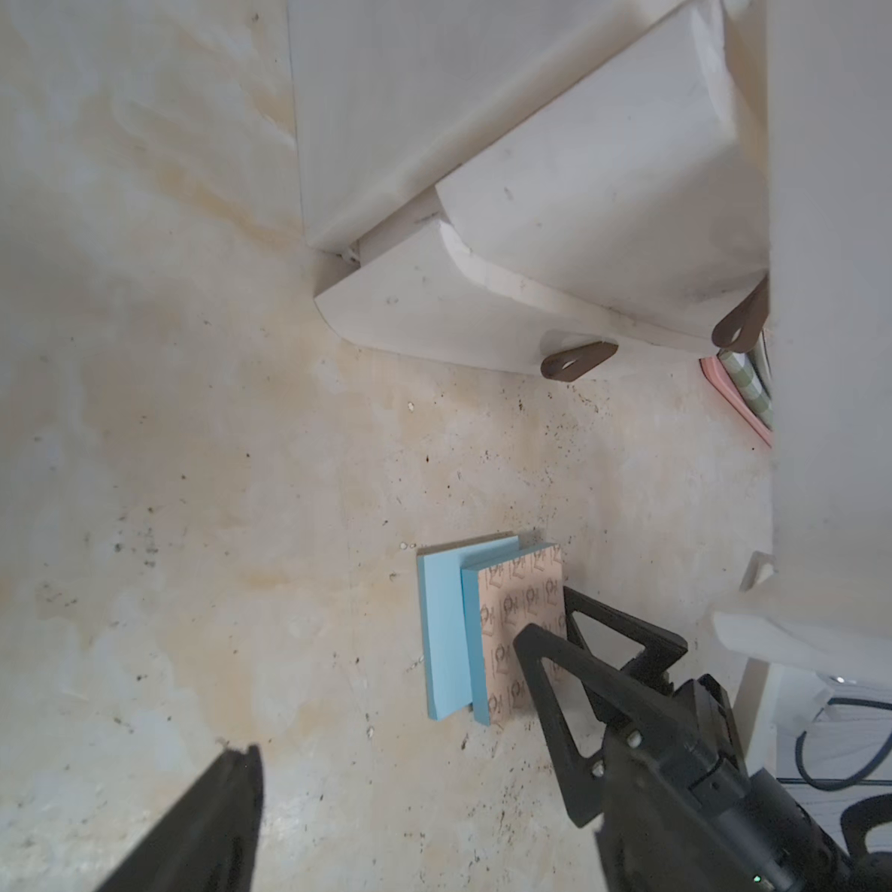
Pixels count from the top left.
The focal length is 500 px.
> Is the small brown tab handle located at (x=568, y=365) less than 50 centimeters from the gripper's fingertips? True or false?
True
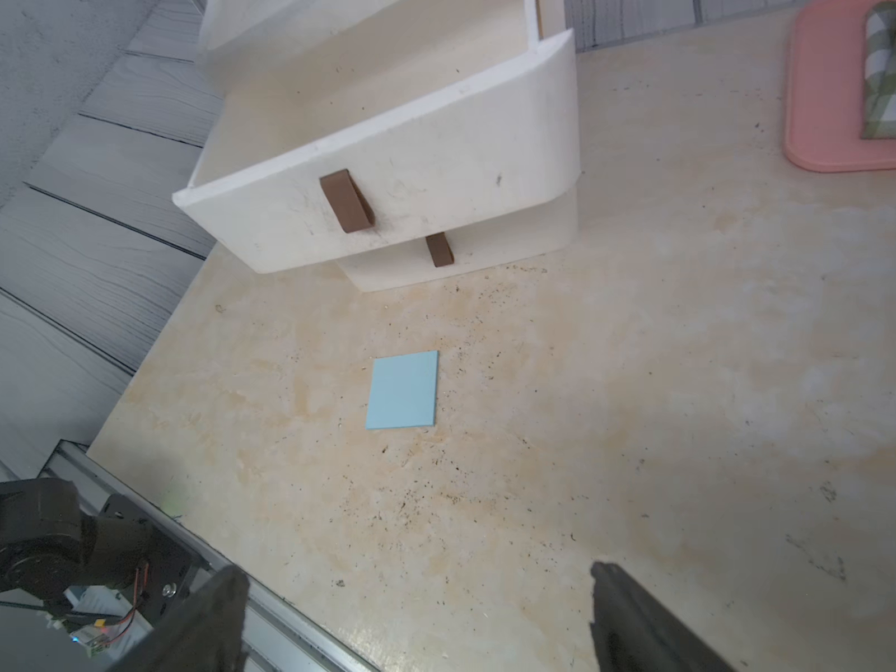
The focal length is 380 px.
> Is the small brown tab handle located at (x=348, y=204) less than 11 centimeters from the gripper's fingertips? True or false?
False
